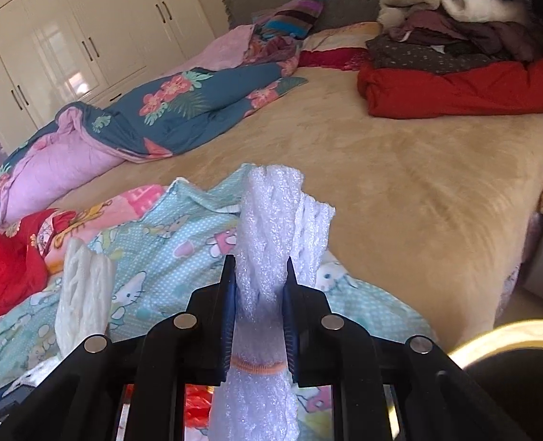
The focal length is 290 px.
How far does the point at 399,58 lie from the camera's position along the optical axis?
1.806 feet

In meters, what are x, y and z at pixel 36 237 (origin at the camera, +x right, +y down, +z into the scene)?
(-0.600, 0.059, 0.572)

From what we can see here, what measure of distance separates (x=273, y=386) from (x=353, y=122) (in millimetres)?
630

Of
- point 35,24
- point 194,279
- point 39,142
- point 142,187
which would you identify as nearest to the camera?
point 194,279

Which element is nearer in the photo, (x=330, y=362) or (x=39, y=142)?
(x=330, y=362)

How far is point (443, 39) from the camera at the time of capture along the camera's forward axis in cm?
51.1

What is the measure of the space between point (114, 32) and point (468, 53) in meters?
2.760

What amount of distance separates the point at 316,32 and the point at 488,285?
145.0cm

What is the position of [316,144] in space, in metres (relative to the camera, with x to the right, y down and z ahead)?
(0.099, -0.162, 0.610)

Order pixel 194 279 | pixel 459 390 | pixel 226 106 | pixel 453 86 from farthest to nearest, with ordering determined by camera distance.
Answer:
pixel 226 106, pixel 453 86, pixel 194 279, pixel 459 390

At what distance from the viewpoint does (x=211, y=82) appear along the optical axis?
859mm

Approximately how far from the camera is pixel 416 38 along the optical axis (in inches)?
20.62

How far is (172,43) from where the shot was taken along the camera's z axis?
235.6 cm

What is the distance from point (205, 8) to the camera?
7.625 ft

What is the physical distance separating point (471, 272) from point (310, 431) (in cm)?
25.3

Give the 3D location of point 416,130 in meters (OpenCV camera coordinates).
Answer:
(0.295, -0.175, 0.517)

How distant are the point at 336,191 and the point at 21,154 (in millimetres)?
1305

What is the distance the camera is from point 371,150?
1.725 ft

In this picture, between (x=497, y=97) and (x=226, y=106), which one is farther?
(x=226, y=106)

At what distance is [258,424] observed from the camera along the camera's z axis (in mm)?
96

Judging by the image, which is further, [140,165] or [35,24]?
[35,24]

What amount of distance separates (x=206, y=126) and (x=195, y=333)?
0.860m

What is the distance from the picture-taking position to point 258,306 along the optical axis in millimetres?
110
